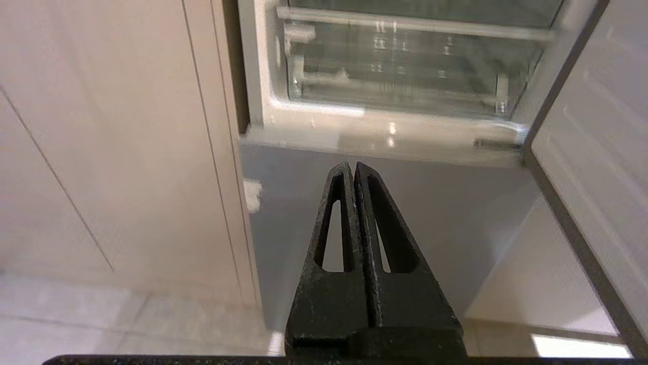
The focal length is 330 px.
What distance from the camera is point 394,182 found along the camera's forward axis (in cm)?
71.1

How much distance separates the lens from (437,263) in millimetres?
874
